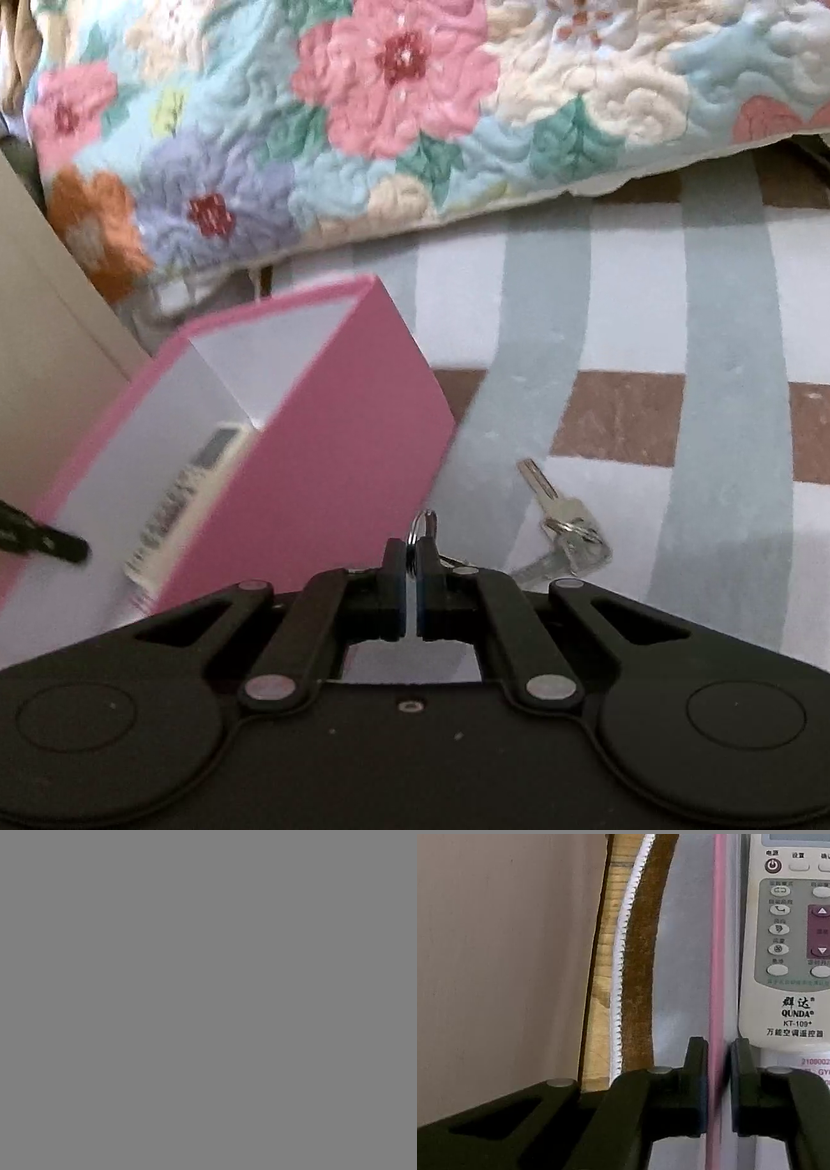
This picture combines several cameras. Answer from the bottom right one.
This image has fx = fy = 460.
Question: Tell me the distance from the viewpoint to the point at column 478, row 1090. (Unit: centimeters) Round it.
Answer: 17 cm

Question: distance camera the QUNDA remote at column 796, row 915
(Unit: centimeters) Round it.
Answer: 19 cm

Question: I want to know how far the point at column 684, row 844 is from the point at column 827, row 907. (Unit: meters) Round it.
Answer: 0.10 m

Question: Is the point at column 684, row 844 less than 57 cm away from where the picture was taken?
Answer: yes

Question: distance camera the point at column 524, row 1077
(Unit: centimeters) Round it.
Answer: 21 cm

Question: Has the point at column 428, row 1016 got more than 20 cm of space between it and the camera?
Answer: no

